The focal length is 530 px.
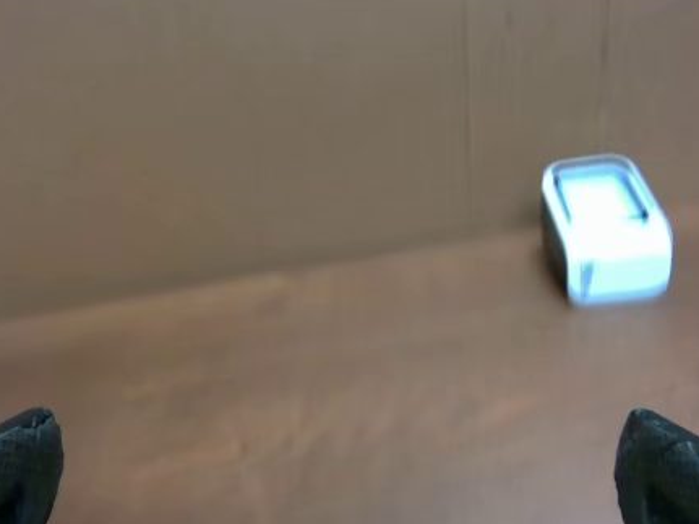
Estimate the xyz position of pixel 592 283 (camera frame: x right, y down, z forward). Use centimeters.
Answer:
(21.9, 1.9, 48.0)

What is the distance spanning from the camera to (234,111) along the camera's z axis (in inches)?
21.56

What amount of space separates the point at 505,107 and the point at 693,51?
0.645ft

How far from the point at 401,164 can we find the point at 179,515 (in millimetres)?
400

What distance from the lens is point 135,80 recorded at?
1.730 feet

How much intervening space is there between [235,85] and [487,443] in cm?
40.9

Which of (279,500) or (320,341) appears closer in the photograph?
(279,500)

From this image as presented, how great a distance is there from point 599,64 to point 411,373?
1.229 feet

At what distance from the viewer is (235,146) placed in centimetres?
56.6

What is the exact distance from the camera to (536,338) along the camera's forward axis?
1.539 ft

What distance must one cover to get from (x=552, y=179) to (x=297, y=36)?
290 millimetres

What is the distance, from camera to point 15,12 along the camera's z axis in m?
0.491

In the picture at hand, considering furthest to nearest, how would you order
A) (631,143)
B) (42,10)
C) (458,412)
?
(631,143), (42,10), (458,412)

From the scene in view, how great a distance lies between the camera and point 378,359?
0.477 meters

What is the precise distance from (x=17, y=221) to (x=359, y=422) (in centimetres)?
46.7

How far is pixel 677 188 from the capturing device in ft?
2.026

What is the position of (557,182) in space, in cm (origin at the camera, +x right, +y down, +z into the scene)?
(20.7, -7.9, 52.9)

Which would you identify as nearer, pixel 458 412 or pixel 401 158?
pixel 458 412

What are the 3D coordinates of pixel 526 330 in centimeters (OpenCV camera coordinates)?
(15.9, 6.2, 48.2)

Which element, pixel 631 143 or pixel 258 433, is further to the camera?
pixel 631 143

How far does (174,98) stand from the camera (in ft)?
1.765

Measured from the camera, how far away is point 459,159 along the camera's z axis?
586 millimetres

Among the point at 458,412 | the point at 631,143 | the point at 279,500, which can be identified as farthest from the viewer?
the point at 631,143
